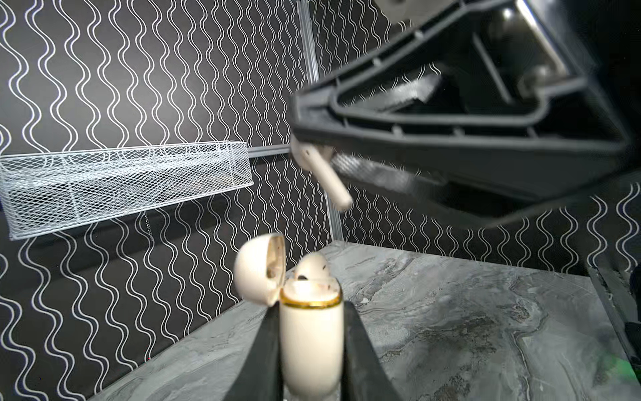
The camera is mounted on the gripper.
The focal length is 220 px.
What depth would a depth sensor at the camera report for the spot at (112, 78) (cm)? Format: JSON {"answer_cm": 50.1}
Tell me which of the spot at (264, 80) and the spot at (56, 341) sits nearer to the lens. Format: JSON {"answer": "spot at (56, 341)"}
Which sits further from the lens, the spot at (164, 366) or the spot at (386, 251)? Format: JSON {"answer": "spot at (386, 251)"}
